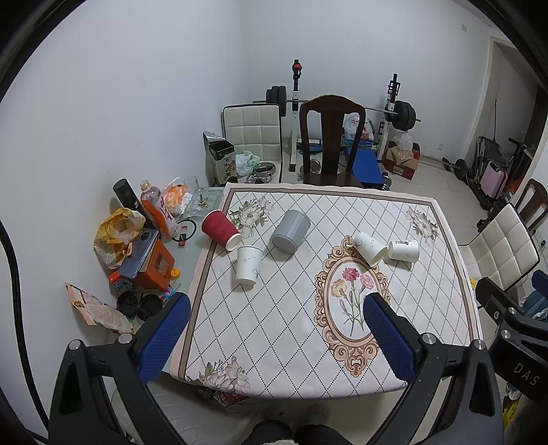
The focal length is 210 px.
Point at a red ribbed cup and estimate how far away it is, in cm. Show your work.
Position in the image: (218, 227)
Edges: (213, 239), (230, 222)
Size in pixels = √((230 - 213)² + (239 - 222)²) = 24 px
Actual size ≈ 7.1 cm
Distance from the camera = focal length · actual size / size in pixels = 210 · 7.1 / 24 = 62.1 cm
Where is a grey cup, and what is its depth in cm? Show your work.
Position in the image: (294, 226)
Edges: (279, 249), (303, 213)
Size in pixels = √((303 - 279)² + (249 - 213)²) = 43 px
Actual size ≈ 12.2 cm
Distance from the camera = focal length · actual size / size in pixels = 210 · 12.2 / 43 = 59.6 cm
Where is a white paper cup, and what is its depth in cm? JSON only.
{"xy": [402, 251], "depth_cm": 53.1}
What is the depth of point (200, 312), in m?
0.50
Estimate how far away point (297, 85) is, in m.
1.65
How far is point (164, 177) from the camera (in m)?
0.77
